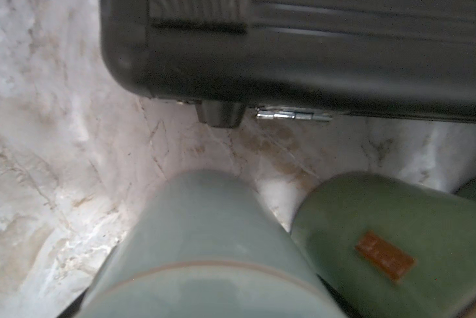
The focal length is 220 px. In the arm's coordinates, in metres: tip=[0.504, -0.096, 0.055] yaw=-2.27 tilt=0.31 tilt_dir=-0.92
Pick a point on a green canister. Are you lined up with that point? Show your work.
Green canister: at (419, 253)
Going straight down, the gripper lands at: (204, 236)
Error right in the picture ≈ 0.064 m
Error up in the picture ≈ 0.028 m, after correcting for the viewing angle (in raw pixels, the point is below the landing spot)
Picture right, in the arm's axes = (cos(yaw), sin(yaw)) = (cos(-2.27), sin(-2.27)) = (-0.644, -0.765)
Picture up, in the arm's axes = (-sin(yaw), cos(yaw)) = (0.765, -0.644)
Move = error right × picture right + error up × picture up = 0.064 × (-0.644, -0.765) + 0.028 × (0.765, -0.644) = (-0.020, -0.067) m
Goal = tip + move = (0.504, -0.096) + (-0.020, -0.067) = (0.484, -0.163) m
Length of the move = √((-0.020)² + (-0.067)²) = 0.070 m
Lined up (within 0.02 m)? 0.070 ≥ 0.02, so no
